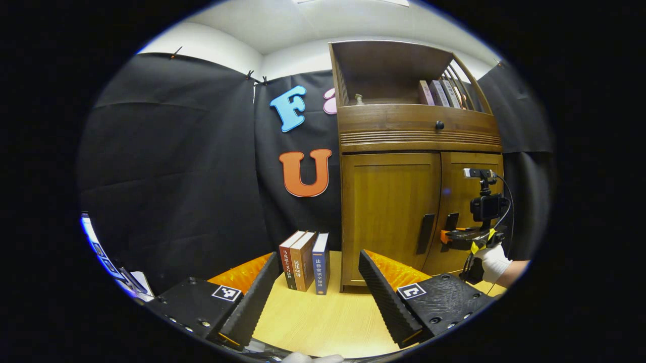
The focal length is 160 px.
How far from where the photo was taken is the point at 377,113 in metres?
0.369

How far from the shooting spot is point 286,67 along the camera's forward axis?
3.009 feet

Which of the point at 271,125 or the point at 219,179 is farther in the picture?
the point at 271,125

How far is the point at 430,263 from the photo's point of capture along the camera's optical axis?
38.3 centimetres

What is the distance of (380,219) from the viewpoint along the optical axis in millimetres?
409

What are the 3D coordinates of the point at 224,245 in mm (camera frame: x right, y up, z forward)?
(-506, -366, 684)

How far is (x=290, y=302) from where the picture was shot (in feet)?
1.523

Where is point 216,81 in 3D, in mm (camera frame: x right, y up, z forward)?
(-607, 673, 601)

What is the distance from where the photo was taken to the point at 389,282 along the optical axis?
82 millimetres

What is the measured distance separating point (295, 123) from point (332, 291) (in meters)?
1.002

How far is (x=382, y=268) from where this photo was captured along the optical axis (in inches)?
4.16

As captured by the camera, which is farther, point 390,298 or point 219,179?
point 219,179

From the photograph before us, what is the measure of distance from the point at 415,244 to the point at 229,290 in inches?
18.94

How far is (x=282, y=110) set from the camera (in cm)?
90.6

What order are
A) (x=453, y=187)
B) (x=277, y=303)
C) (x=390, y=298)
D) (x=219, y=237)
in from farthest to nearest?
(x=219, y=237)
(x=277, y=303)
(x=453, y=187)
(x=390, y=298)

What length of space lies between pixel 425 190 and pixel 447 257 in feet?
0.978

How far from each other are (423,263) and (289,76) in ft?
4.472

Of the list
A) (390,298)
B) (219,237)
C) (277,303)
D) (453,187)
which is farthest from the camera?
(219,237)

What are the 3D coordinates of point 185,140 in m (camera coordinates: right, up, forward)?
(-0.630, 0.229, 0.531)

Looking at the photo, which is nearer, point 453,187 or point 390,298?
point 390,298

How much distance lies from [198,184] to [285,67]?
111.8cm

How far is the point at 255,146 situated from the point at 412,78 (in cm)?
102.4

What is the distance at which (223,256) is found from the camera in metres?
0.664
